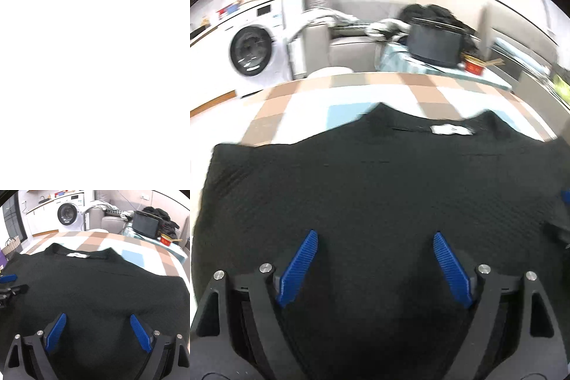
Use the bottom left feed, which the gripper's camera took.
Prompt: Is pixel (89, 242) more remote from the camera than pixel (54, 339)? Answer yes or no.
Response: Yes.

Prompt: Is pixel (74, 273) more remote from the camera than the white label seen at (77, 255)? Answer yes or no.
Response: No.

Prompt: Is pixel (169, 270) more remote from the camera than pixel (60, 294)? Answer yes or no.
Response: Yes.

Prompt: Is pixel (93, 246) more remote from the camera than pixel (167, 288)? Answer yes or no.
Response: Yes.

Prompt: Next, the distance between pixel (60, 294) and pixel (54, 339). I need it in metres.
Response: 0.082

